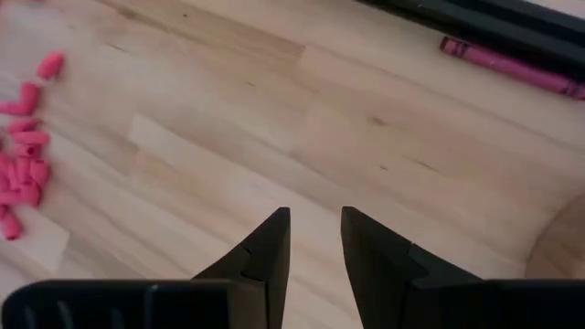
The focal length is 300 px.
**Question:** The point at (34, 33) is how far from the camera?
**Answer:** 25.4 cm

**Question:** Is it more than 10 cm from the camera to the point at (386, 202)? Yes or no?
**Answer:** yes

**Question:** So how far is the point at (487, 92) from the point at (119, 83)?
**Answer:** 26.1 cm

**Question:** Which one is closer up, the point at (65, 249) or the point at (487, 92)?
**Answer:** the point at (487, 92)

**Question:** Depth of the point at (119, 83) from the viewer?
**Answer:** 23.4 cm

**Question:** How much distance separates the camera from the point at (420, 310)?
**Answer:** 5.5 cm

**Question:** Measure the straight-line distance from the point at (65, 249) to the point at (397, 206).
**Answer:** 27.6 cm

**Question:** If I'm looking through this camera, how far away is the point at (397, 206)?
**Answer:** 18.6 cm

